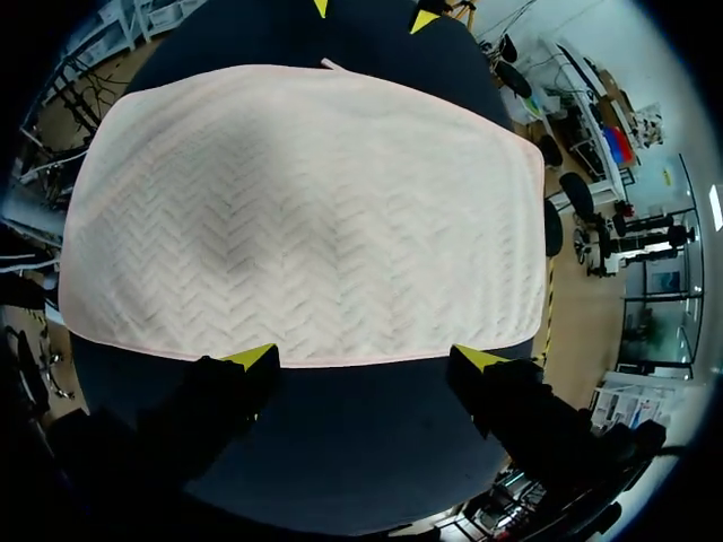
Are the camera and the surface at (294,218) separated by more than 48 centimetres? No.
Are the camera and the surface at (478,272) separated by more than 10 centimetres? Yes.
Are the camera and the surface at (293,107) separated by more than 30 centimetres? No.
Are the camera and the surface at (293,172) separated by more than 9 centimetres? Yes.
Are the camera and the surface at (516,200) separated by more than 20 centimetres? Yes.
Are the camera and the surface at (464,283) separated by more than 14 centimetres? Yes.
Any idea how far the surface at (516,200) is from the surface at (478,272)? 14.2 centimetres.
